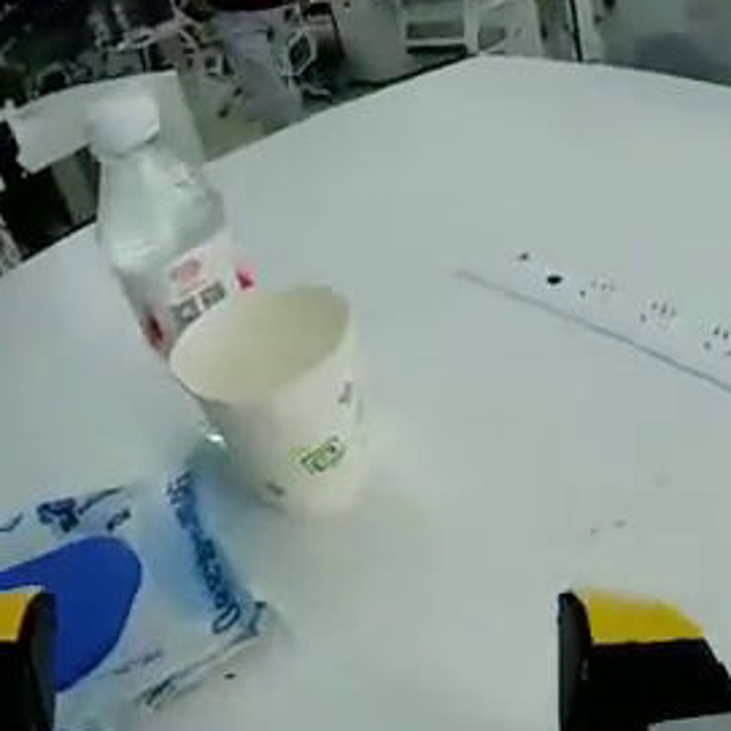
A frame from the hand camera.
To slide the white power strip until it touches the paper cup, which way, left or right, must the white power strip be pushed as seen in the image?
left
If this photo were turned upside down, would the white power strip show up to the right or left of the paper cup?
left
